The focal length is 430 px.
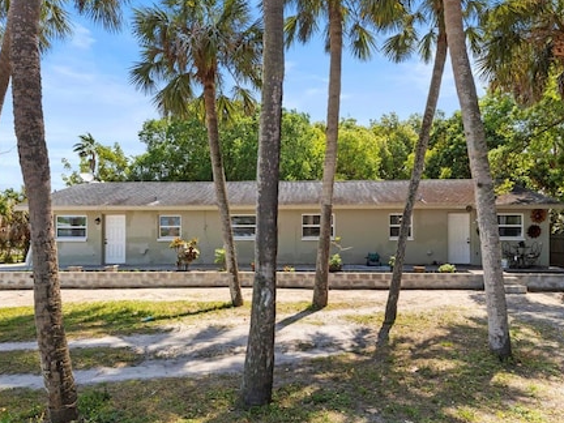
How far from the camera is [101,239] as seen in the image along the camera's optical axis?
18144 mm

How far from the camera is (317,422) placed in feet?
13.9

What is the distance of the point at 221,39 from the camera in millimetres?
9318

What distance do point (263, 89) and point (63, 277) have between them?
11.6 meters

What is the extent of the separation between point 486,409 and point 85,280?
12480 mm

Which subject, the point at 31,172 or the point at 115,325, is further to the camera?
the point at 115,325

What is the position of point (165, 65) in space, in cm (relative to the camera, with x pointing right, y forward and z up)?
(-270, 1003, 335)

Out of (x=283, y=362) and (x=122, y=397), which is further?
(x=283, y=362)

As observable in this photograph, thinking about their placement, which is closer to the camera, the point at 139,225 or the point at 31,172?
the point at 31,172

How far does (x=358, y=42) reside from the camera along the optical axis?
10.7m

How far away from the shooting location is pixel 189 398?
486cm

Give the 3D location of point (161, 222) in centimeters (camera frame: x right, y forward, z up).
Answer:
(-514, 1823, -49)

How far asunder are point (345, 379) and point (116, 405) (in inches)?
110

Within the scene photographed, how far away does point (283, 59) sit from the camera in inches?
188

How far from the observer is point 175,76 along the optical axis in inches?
396

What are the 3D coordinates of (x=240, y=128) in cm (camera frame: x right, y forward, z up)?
(-292, 3056, 582)

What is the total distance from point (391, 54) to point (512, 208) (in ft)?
30.8

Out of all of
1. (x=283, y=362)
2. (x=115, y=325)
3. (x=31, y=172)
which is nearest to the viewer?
(x=31, y=172)

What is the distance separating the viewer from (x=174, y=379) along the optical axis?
556 centimetres

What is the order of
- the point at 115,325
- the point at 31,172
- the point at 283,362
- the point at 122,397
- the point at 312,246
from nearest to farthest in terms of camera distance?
the point at 31,172 → the point at 122,397 → the point at 283,362 → the point at 115,325 → the point at 312,246

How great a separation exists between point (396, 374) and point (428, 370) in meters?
0.51

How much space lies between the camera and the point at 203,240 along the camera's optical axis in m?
18.0

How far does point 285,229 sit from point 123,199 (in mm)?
7047
